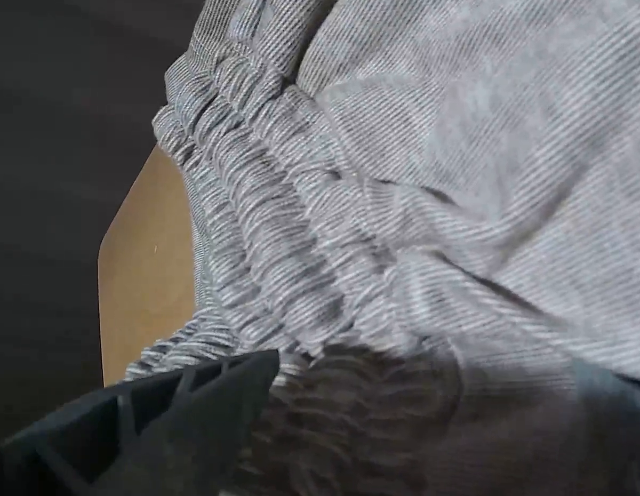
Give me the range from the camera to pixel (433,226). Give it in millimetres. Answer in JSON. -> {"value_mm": 104}
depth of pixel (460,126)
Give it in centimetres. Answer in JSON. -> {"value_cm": 9.8}
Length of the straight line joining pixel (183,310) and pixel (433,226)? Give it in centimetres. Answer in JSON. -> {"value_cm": 24.2}
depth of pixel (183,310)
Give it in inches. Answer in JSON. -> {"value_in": 12.6}
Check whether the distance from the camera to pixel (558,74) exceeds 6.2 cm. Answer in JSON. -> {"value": true}
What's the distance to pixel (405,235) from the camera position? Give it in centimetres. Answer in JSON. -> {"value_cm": 11.3}
